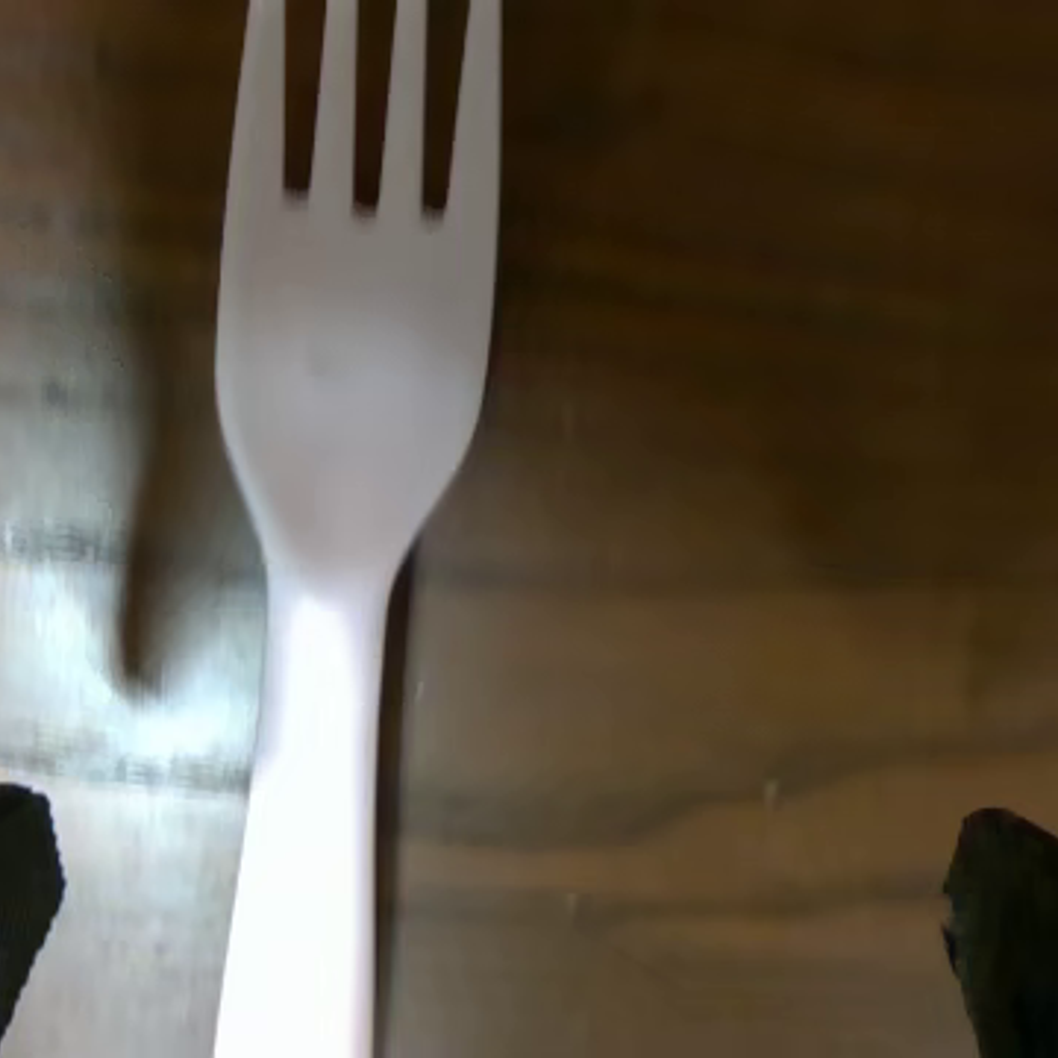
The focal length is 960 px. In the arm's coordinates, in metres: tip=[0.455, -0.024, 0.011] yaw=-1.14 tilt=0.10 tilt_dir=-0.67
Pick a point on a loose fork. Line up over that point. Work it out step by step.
Loose fork: at (333, 412)
Where the gripper would land: (476, 741)
Gap right in the picture ≈ -0.014 m
Gap up in the picture ≈ 0.043 m
Picture right, in the arm's axes = (cos(yaw), sin(yaw)) = (cos(-1.14), sin(-1.14)) = (0.418, -0.909)
Picture up, in the arm's axes = (-sin(yaw), cos(yaw)) = (0.909, 0.418)
Move = gap right × picture right + gap up × picture up = -0.014 × (0.418, -0.909) + 0.043 × (0.909, 0.418) = (0.033, 0.031) m
Goal = tip + move = (0.455, -0.024) + (0.033, 0.031) = (0.488, 0.007) m
Length of the move = √(0.033² + 0.031²) = 0.045 m
Lined up before the move (within 0.02 m)? 0.045 ≥ 0.02, so no
